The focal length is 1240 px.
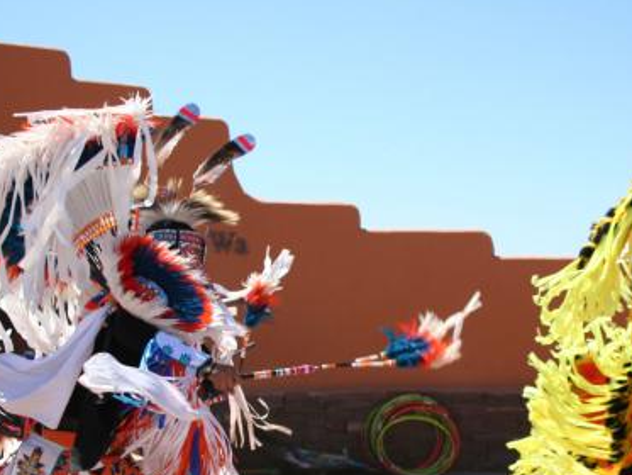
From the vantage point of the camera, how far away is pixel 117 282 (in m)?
4.43

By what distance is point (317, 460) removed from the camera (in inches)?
405

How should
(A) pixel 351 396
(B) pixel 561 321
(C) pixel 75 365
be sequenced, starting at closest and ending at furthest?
(C) pixel 75 365, (B) pixel 561 321, (A) pixel 351 396

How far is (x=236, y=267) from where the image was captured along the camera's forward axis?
443 inches

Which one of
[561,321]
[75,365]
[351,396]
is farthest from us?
[351,396]

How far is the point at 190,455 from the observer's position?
4.39m

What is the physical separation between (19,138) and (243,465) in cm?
644

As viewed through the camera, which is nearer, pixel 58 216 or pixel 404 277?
pixel 58 216

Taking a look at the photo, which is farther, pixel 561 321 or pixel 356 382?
pixel 356 382

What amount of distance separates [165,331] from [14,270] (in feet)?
2.86

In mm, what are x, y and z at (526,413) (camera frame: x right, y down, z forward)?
(1859, 1550, 10866)

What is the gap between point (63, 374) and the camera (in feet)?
14.3

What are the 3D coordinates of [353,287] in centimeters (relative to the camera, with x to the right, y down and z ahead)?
(35, 47, 1159)

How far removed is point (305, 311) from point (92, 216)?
22.5ft

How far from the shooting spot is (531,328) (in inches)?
459

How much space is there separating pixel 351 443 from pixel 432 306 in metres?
1.68

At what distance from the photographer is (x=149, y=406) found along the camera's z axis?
432 cm

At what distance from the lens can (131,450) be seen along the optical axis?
4.44 metres

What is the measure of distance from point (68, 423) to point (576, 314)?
2.79 meters

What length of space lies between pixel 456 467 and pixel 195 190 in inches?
256

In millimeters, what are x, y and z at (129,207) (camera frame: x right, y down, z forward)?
(-678, -106, 4604)

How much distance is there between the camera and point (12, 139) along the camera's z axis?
15.5 ft

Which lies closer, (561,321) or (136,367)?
(136,367)
